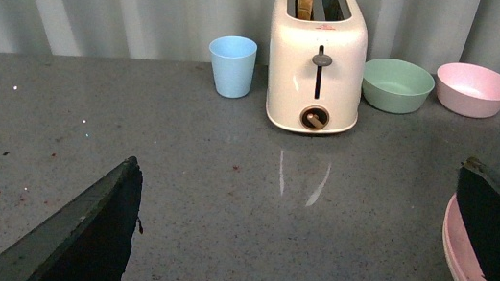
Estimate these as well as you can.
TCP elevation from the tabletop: 27.9 centimetres
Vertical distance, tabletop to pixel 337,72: 11.7 centimetres
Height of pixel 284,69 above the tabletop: 11.1 centimetres
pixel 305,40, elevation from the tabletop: 15.6 centimetres
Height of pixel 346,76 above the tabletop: 10.9 centimetres
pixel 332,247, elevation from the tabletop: 0.0 centimetres
